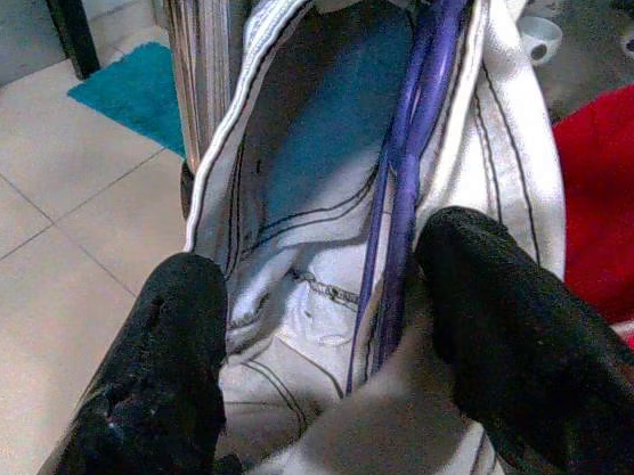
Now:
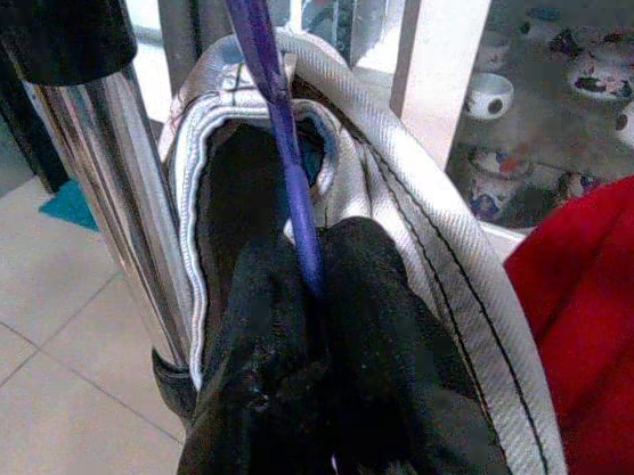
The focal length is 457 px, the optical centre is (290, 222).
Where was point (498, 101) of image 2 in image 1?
[544, 47]
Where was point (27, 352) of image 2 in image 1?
[41, 225]
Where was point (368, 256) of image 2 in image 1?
on the gripper
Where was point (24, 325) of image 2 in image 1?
[41, 199]
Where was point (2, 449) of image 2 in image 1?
[12, 304]
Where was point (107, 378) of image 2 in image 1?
[114, 261]
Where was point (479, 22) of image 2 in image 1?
out of view
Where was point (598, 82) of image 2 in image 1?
out of view
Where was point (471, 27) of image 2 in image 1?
out of view
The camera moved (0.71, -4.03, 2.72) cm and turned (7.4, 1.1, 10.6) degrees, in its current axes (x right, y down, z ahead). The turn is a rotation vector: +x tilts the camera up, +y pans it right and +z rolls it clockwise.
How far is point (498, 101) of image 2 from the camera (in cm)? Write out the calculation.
Match in image 1: (544, 47)
Lens distortion: small
Corrected for the turn = (544, 47) rotated by (-7.4, -1.1, -10.6) degrees = (492, 73)
Disparity in y = 73 - 101 = -28 px
Pixels from centre = 73 - 222 = -149 px
Depth = (focal length * move down - pixels from centre * move ahead) / disparity = (457 * (-4.03) - (-149) * 2.72) / (-28) = (-1841.71 - (-405.28)) / (-28) = -1436.43 / (-28) = 51.3 cm
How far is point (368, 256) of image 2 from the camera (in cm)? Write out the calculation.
Match in image 1: it moves with the camera, so can't triangulate
Depth by eye ~ 7.3 cm
